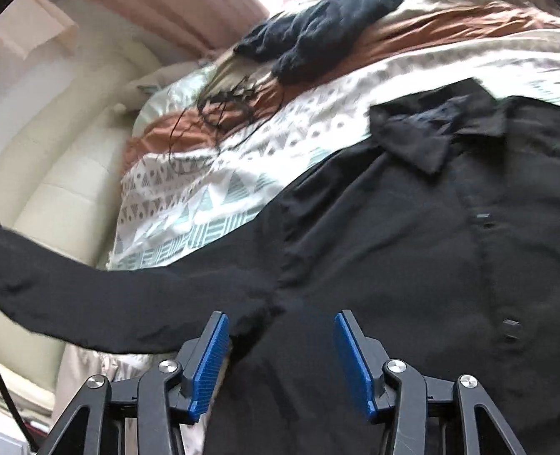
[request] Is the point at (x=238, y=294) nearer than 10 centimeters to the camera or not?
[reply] No
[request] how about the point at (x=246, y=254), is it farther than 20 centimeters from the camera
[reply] Yes
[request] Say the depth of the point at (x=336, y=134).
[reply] Approximately 40.9 centimeters
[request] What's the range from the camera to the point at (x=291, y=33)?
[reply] Approximately 66.0 centimeters
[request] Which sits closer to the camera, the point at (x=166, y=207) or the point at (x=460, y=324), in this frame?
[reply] The point at (x=460, y=324)
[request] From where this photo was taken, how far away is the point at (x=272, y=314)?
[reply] Approximately 24.3 centimeters
